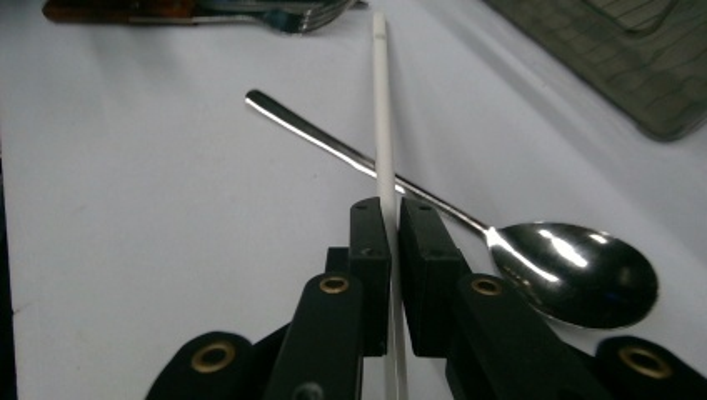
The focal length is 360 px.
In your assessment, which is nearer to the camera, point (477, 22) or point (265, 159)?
point (265, 159)

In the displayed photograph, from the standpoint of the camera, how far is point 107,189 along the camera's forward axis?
16.8 centimetres

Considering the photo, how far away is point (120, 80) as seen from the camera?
0.203 meters

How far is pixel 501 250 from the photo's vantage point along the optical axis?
13.4 centimetres

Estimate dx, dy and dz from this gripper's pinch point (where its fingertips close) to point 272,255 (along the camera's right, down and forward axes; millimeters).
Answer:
(-41, 16, 33)

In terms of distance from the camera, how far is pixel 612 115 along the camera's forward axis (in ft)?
0.533

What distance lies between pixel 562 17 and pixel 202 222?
0.611 ft

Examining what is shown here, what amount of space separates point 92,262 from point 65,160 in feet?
0.208

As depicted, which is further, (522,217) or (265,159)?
(265,159)

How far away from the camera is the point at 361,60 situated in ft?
0.635

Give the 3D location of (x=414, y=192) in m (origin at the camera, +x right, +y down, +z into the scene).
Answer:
(0.026, -0.003, 0.153)

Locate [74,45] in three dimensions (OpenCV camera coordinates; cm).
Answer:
(-17.2, -9.5, 22.2)

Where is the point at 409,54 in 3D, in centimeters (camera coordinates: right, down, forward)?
(3.0, -7.8, 19.3)

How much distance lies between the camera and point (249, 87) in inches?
7.54

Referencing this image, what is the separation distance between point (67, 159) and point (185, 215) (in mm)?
78

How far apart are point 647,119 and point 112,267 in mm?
232

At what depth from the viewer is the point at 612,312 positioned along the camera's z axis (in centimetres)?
10.9

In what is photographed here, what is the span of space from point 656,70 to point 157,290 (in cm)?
21.4

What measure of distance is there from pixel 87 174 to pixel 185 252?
0.073m

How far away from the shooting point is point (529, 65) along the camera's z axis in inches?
7.12

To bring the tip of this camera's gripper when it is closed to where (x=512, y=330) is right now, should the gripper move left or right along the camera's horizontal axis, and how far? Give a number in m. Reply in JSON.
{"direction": "right", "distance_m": 0.016}

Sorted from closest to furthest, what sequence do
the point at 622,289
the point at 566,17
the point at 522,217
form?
the point at 622,289, the point at 522,217, the point at 566,17

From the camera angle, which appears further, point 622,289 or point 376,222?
point 622,289

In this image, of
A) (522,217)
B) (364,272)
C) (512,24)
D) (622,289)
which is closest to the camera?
(364,272)

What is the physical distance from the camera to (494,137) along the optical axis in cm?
16.3

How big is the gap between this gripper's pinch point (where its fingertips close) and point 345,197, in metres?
0.045

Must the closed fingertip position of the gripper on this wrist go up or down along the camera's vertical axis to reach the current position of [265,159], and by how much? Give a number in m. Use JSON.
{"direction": "up", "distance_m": 0.026}
